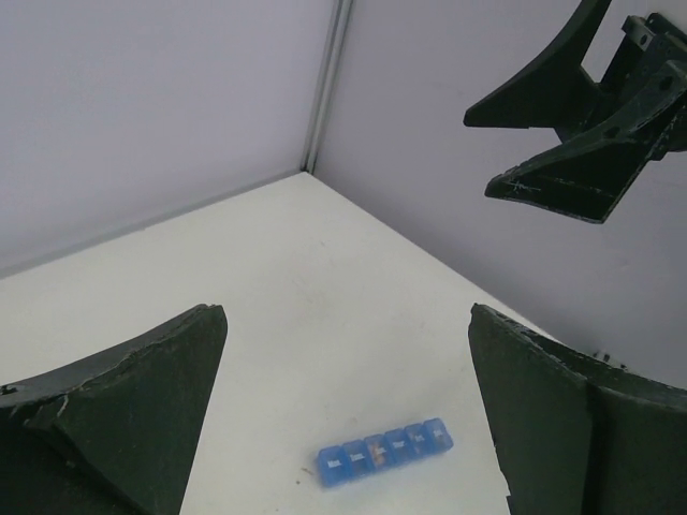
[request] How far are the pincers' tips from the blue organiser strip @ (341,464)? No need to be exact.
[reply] My estimate: 38cm.
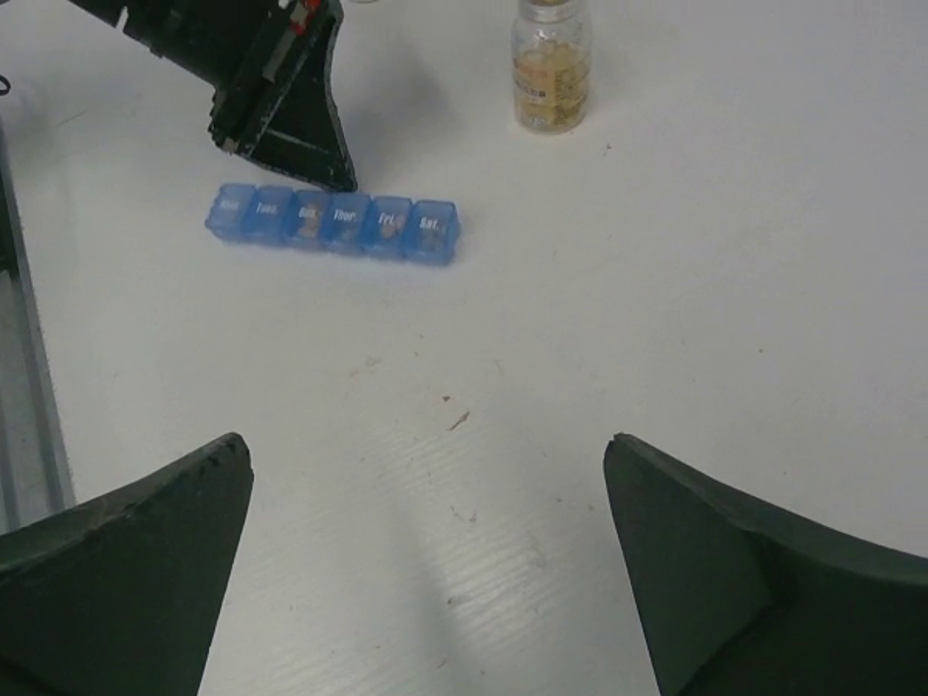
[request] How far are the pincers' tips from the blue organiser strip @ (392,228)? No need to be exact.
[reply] My estimate: 26cm.
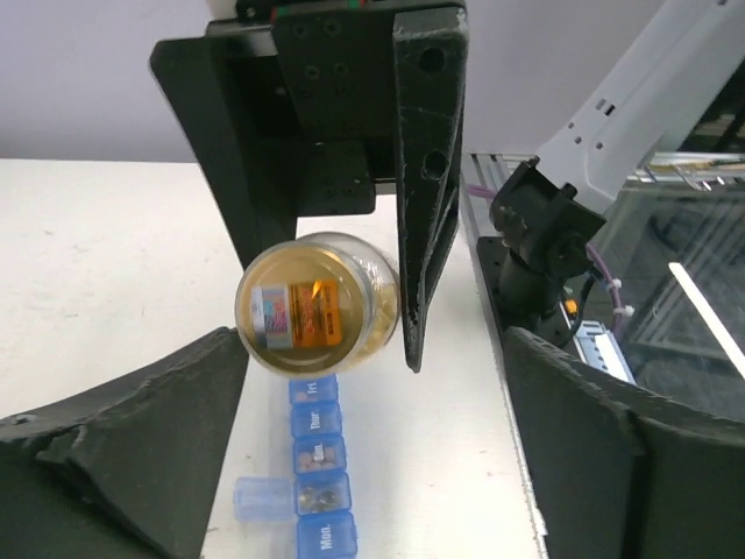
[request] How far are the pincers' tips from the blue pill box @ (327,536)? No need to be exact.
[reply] My estimate: 21cm.
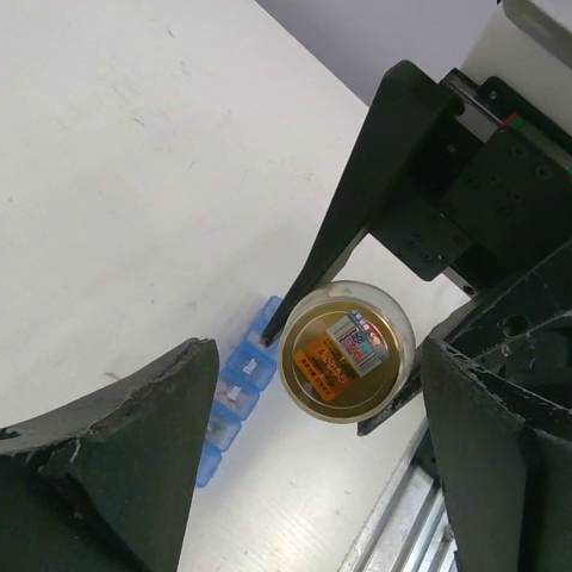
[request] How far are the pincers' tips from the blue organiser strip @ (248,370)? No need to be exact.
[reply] My estimate: 25cm.
